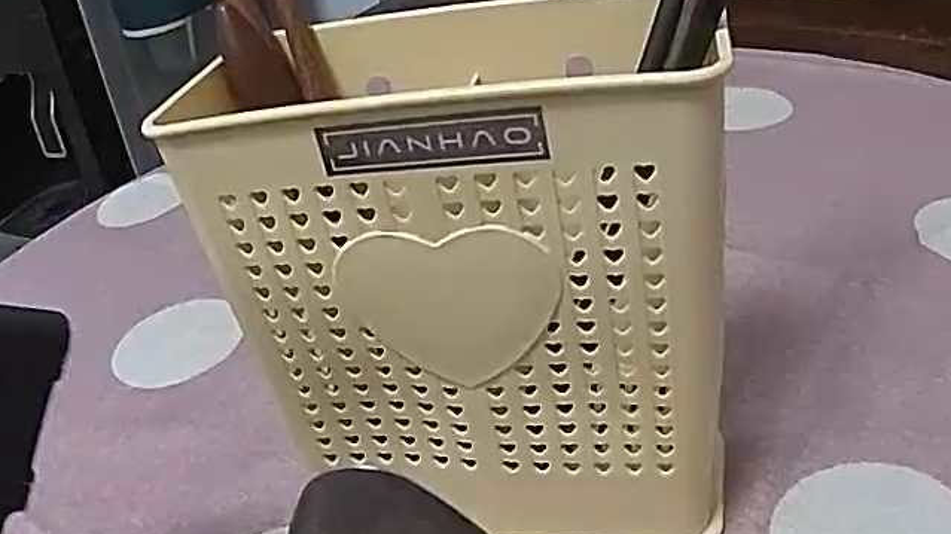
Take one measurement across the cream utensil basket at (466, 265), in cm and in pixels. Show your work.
Physical span ≈ 13.2 cm
Edges: (212, 265), (722, 275)
Span in pixels = √((722 - 212)² + (275 - 265)²) = 510 px
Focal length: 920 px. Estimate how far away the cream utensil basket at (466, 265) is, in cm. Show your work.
Distance = focal length · physical span / span in pixels = 920 · 13.2 / 510 = 23.8 cm
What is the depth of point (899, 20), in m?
0.601
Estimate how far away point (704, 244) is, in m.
0.204
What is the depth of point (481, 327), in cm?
23.3
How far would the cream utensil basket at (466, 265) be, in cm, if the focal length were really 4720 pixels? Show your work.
Distance = focal length · physical span / span in pixels = 4720 · 13.2 / 510 = 122.2 cm
